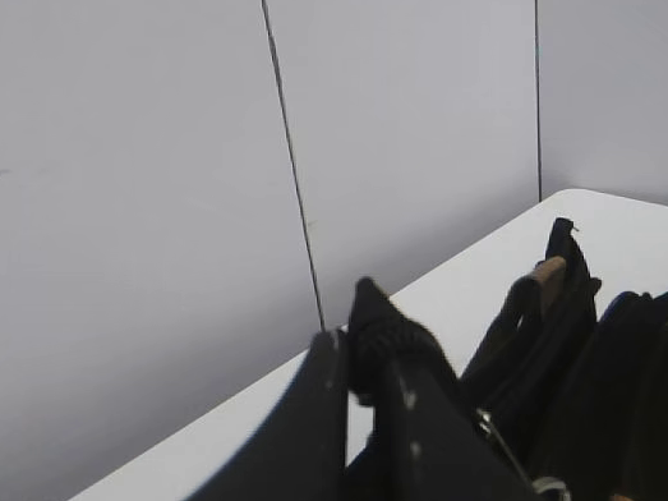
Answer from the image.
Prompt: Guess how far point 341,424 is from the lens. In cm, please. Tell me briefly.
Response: The depth of point 341,424 is 8.7 cm.

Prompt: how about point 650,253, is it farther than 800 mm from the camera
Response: no

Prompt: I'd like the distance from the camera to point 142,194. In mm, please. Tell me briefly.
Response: From where the picture was taken, point 142,194 is about 509 mm away.

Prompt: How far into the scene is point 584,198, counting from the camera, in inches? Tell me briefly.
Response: In camera coordinates, point 584,198 has a depth of 29.0 in.

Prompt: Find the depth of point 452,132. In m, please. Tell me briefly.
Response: In this image, the depth of point 452,132 is roughly 0.714 m.

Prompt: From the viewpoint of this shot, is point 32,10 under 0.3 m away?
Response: no

